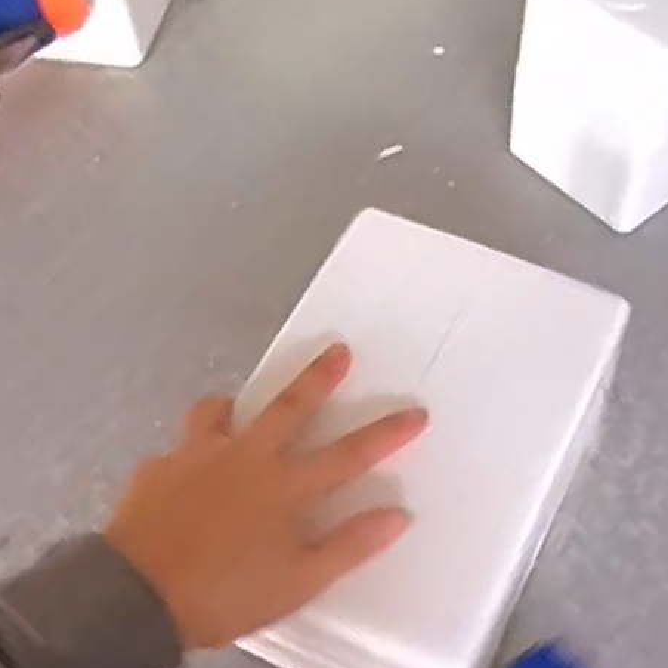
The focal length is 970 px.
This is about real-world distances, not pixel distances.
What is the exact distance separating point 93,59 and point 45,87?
43 millimetres

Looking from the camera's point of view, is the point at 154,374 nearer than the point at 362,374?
No

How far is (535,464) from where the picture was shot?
0.435 m

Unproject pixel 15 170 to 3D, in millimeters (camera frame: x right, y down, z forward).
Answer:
(-226, -115, 729)

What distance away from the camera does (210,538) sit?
39.5 centimetres

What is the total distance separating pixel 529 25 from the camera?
619 mm

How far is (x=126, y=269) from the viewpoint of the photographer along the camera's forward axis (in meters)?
0.686

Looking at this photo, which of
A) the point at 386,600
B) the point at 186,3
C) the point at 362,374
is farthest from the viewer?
the point at 186,3

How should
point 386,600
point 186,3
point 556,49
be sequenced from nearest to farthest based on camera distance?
point 386,600, point 556,49, point 186,3

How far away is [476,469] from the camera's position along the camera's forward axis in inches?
17.34

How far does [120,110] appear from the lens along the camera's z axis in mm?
765

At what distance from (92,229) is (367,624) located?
40.5 cm

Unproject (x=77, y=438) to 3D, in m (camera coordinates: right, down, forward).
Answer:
(-0.157, 0.065, 0.613)

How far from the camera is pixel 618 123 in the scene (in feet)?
2.002

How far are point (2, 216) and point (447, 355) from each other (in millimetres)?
380

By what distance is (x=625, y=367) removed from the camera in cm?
59.8

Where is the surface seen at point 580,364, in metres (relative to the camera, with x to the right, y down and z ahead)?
(0.120, 0.015, 0.461)

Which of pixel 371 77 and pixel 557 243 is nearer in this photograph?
pixel 557 243

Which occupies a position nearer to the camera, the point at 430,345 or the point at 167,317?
the point at 430,345

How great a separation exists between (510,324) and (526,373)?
0.028m

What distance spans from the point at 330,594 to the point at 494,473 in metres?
0.093

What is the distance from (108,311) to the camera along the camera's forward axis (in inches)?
26.35

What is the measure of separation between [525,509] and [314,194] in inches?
13.64
